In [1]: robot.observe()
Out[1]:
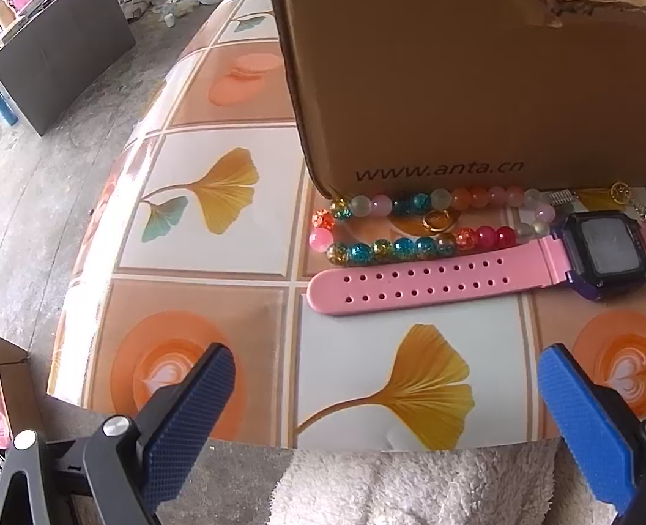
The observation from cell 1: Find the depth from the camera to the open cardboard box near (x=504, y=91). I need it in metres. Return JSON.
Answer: {"value_m": 0.114}
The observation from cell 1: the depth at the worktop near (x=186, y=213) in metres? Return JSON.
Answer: {"value_m": 0.191}
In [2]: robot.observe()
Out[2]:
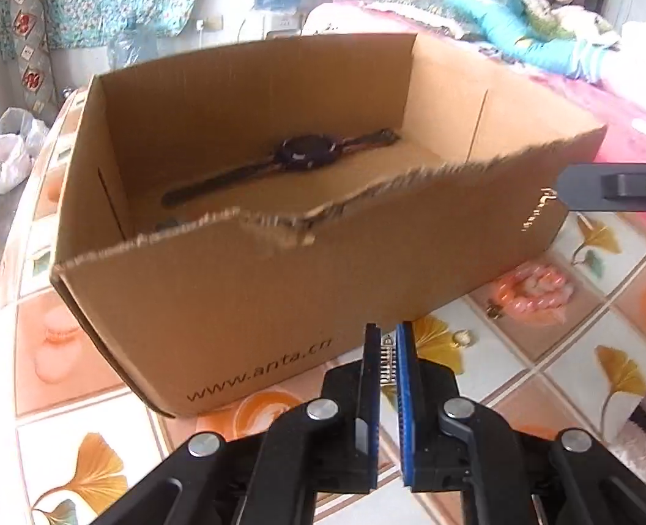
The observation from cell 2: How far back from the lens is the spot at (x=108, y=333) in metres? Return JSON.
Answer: {"value_m": 0.111}
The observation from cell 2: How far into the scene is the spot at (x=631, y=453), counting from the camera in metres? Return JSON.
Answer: {"value_m": 0.151}
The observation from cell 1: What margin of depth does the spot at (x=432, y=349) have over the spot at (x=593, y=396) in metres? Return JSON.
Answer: {"value_m": 0.073}
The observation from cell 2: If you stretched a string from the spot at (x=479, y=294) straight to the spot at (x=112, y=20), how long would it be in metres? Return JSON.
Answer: {"value_m": 2.072}
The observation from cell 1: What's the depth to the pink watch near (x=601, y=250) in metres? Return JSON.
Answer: {"value_m": 0.135}
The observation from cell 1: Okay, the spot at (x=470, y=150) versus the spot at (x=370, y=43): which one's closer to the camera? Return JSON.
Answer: {"value": "spot at (x=370, y=43)"}
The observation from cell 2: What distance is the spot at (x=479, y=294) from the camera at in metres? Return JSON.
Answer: {"value_m": 0.232}
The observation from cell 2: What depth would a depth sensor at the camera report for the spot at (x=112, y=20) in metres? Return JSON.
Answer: {"value_m": 1.395}
